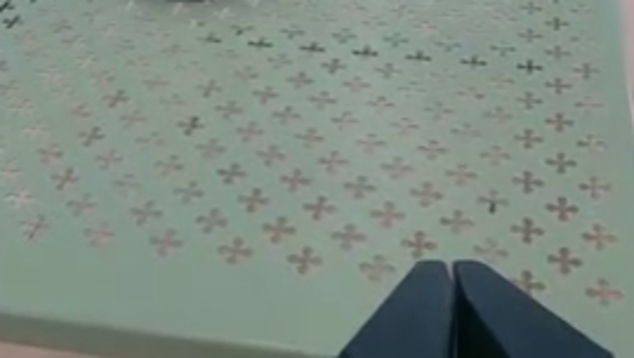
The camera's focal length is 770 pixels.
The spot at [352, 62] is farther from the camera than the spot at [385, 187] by 3.8 cm.
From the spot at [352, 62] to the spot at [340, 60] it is 0.4 cm.
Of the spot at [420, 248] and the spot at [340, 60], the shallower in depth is the spot at [420, 248].
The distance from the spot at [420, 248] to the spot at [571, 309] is 3.7 cm.
